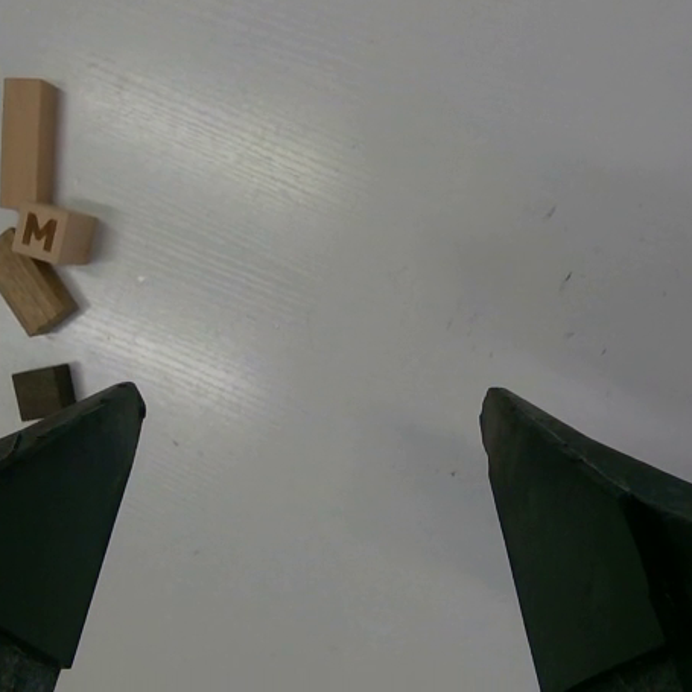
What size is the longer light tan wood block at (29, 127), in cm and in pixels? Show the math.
Real span ≈ 6.9 cm
Endpoints: (26, 202), (31, 80)
Span in pixels = sqrt((31 - 26)^2 + (202 - 80)^2) = 122 px
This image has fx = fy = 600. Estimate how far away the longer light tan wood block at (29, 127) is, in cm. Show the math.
Depth = focal length * real span / span in pixels = 600 * 6.9 / 122 = 33.9 cm
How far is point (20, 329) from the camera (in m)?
0.370
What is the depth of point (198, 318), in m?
0.352
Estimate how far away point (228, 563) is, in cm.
36.2
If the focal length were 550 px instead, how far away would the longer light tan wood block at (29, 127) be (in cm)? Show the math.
Depth = focal length * real span / span in pixels = 550 * 6.9 / 122 = 31.1 cm
